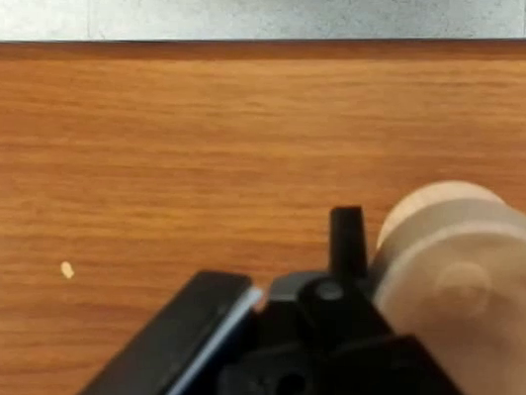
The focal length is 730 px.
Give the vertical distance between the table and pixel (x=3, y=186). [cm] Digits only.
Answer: 0.0
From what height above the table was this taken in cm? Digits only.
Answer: 24.0
